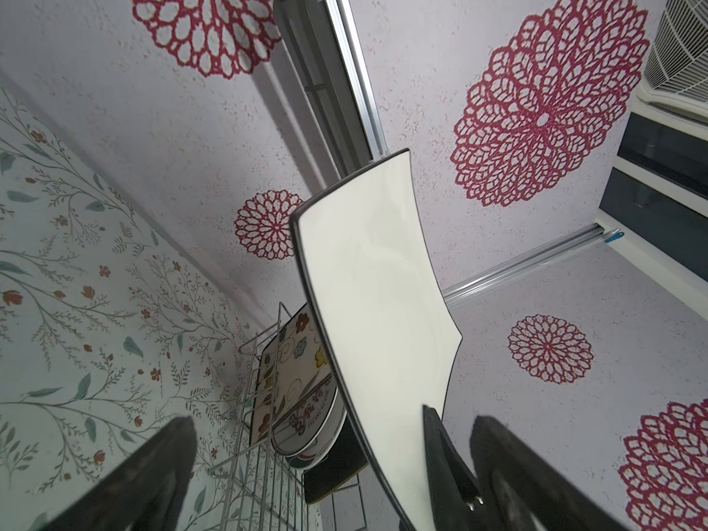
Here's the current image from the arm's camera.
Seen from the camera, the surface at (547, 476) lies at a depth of 0.072m.
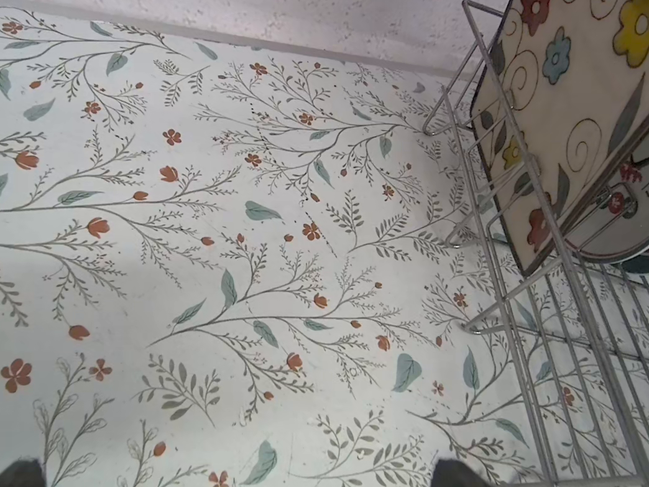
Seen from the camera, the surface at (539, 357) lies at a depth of 0.401m.
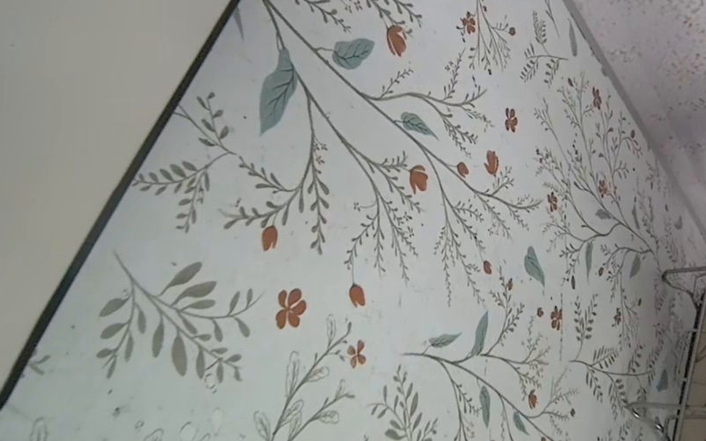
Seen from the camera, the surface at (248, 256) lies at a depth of 0.262m.
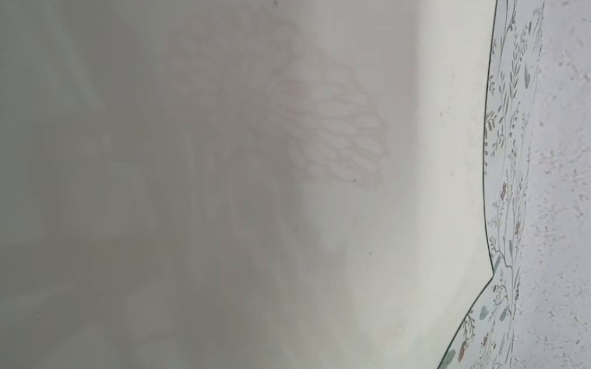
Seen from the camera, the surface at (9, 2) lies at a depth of 0.069m.
